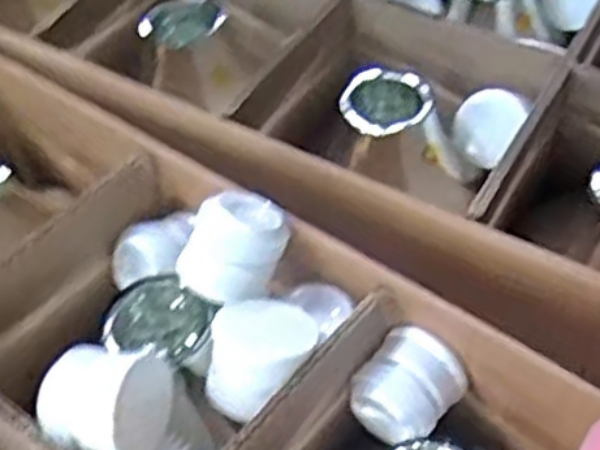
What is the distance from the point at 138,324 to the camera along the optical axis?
1.310ft

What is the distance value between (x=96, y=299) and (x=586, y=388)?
252mm

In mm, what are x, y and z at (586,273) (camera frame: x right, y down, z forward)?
(127, 22, 385)

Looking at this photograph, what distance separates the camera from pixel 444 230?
41.8 centimetres

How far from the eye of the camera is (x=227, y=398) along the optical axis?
377mm

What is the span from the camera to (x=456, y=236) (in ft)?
1.362

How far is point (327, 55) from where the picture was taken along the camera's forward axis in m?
0.596

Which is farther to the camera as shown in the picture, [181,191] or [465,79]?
[465,79]

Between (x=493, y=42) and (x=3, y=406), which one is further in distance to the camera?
(x=493, y=42)

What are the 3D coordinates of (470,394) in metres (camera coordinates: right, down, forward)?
(0.080, 0.080, 0.411)

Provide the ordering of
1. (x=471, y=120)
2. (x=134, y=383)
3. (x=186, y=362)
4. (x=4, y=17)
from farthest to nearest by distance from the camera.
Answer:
(x=4, y=17) > (x=471, y=120) > (x=186, y=362) > (x=134, y=383)

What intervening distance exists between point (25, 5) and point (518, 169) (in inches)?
13.61

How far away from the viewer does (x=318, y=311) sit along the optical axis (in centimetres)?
41.0

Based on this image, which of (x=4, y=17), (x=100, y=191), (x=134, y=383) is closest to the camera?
(x=134, y=383)

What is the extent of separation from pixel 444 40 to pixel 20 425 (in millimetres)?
324

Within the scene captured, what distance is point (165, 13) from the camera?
560mm

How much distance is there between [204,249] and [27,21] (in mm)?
294

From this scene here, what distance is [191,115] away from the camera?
0.478 meters

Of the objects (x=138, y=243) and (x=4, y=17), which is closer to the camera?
(x=138, y=243)

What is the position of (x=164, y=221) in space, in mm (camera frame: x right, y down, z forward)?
(-69, -2, 463)

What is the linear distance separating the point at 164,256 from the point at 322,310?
0.291 feet

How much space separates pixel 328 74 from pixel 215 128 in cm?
16.2

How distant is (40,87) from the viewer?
1.640 feet
